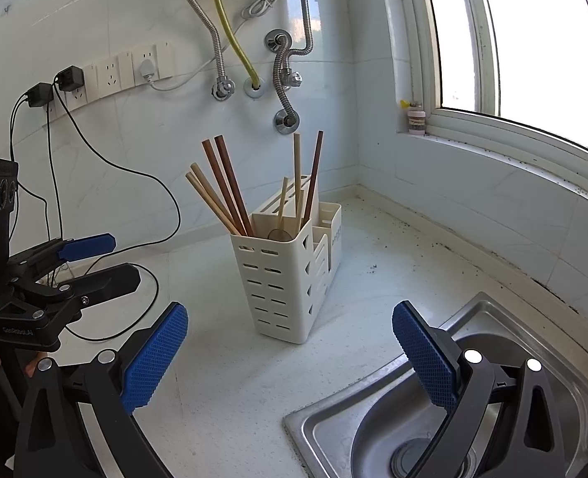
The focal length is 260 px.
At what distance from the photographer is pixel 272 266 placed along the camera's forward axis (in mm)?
271

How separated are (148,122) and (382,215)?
61.2 cm

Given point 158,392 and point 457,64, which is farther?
point 457,64

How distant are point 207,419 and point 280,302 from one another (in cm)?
17.7

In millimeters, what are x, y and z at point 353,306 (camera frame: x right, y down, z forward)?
(95, 108, 389)

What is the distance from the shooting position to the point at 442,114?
46.9 centimetres

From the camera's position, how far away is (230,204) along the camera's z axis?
0.853 ft

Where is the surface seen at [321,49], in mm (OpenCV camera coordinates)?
(73, -481, 515)

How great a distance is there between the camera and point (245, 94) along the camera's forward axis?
506mm

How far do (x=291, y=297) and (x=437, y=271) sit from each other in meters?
0.314

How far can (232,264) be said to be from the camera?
52.0 cm

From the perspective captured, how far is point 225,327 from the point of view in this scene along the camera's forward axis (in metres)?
0.374

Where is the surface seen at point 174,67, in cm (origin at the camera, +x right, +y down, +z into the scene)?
(-25.3, -36.2, 40.7)

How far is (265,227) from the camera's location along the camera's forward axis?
12.35 inches

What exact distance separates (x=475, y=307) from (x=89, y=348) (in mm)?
676

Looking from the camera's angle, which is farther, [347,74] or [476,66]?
[347,74]

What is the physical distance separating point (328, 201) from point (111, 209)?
0.580 meters

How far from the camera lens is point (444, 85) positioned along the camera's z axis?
44.9 centimetres

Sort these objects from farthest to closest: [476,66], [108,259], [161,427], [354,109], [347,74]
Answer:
[354,109], [347,74], [108,259], [476,66], [161,427]

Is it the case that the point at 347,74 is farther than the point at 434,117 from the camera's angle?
Yes

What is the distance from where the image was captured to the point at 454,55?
15.09 inches

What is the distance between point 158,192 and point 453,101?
73.0 centimetres

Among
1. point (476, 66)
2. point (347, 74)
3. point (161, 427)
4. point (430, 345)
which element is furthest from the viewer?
point (347, 74)
